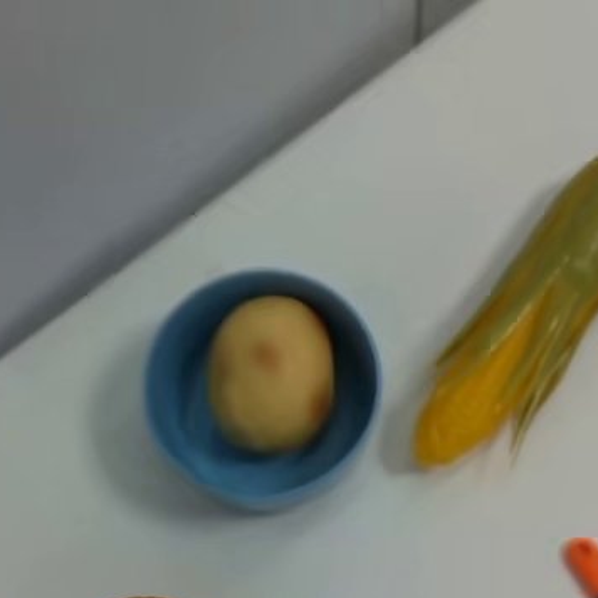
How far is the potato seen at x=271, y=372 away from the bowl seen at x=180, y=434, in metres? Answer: 0.071 metres
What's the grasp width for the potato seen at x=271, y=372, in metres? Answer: 0.058 metres
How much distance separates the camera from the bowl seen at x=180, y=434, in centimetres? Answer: 50.2 centimetres
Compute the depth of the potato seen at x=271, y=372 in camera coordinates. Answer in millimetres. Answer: 454 millimetres
